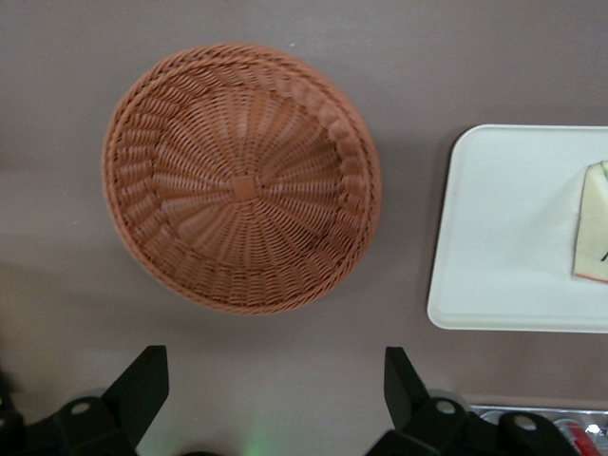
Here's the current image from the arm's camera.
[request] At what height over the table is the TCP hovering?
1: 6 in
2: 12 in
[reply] 2
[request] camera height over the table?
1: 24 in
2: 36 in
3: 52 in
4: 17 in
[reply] 4
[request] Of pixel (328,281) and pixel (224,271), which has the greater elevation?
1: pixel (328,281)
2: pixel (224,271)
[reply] 1
